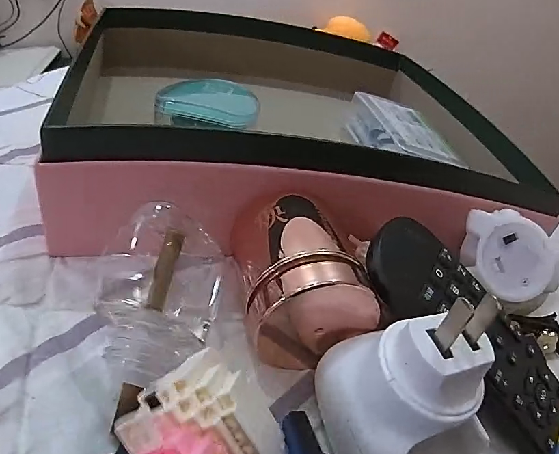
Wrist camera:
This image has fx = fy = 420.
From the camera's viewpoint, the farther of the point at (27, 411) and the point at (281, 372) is the point at (281, 372).
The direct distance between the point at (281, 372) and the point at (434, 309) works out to 5.9 cm.
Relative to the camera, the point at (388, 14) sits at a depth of 136.1 cm.
